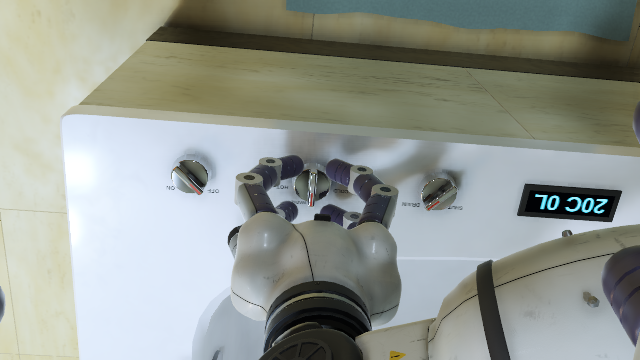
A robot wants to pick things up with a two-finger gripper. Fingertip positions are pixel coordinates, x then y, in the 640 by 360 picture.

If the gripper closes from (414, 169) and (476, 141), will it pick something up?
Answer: No

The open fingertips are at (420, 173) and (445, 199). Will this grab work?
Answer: Yes

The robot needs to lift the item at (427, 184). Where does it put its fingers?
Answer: [[408, 205], [461, 168]]

